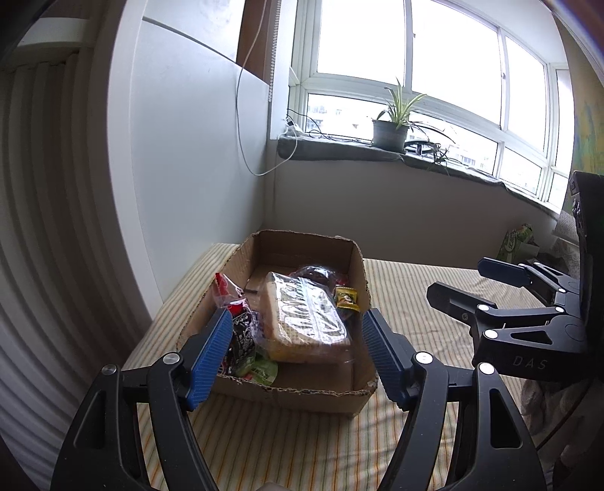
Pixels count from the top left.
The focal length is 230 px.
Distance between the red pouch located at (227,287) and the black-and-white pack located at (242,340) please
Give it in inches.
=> The segment joining the red pouch located at (227,287) and the black-and-white pack located at (242,340) has a length of 2.8in.
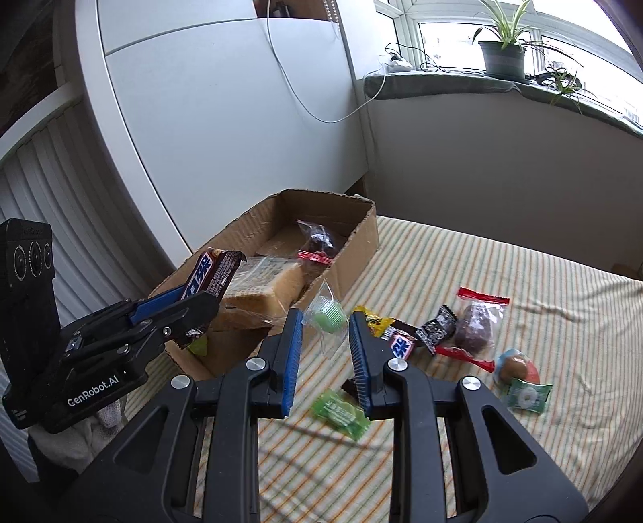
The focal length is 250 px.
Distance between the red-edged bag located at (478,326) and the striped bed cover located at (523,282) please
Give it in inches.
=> The segment joining the red-edged bag located at (478,326) and the striped bed cover located at (523,282) has a length of 4.4in.
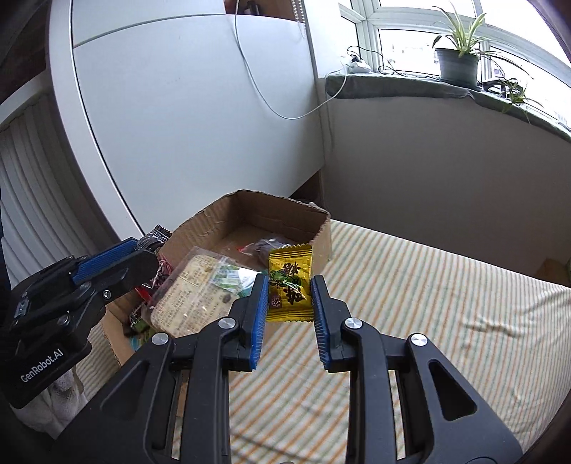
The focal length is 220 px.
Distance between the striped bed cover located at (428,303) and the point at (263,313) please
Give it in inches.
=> The segment joining the striped bed cover located at (428,303) and the point at (263,313) has a length of 7.7in.
